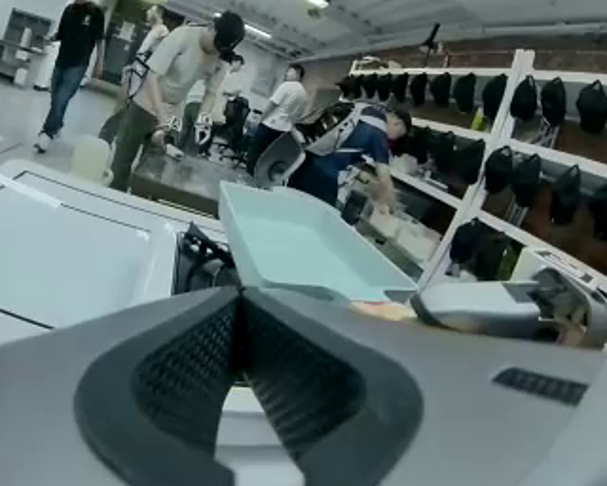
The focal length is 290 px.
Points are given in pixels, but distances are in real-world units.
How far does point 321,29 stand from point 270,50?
92.3 cm

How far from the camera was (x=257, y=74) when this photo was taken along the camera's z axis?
12.443 ft

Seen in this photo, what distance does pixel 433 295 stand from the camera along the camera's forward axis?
176 millimetres

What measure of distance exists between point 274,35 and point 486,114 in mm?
3437

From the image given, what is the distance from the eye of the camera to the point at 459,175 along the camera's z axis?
5.552 feet

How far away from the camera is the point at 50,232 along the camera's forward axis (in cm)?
31.9

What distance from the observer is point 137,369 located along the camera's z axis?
7.1cm

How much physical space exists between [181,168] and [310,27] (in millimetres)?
3979

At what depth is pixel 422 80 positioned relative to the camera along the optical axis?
1.97 m

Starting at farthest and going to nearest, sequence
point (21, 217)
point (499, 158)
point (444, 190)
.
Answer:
point (444, 190) > point (499, 158) > point (21, 217)

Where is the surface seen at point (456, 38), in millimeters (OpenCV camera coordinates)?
(1693, -1913, 2387)

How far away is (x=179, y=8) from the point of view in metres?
3.13

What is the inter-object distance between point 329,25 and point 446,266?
390.6cm

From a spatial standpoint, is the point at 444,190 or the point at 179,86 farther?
the point at 444,190

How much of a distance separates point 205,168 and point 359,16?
11.914 feet

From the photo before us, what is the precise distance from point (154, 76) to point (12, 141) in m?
1.68

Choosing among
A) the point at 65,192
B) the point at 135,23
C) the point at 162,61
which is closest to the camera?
the point at 65,192

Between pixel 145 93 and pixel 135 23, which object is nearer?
pixel 145 93

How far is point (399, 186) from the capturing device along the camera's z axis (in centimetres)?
233.2

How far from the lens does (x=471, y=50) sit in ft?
7.46

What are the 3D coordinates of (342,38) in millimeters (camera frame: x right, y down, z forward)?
(777, -3135, 3845)

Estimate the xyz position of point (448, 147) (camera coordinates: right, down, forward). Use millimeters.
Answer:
(955, -558, 1757)

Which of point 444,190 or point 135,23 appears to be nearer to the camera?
point 444,190
